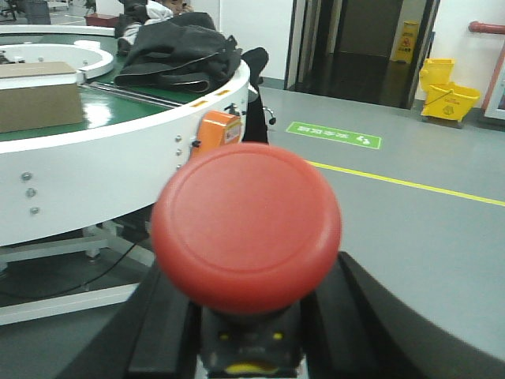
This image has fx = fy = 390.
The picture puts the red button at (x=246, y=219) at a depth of eight centimetres.
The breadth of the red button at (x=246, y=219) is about four centimetres.
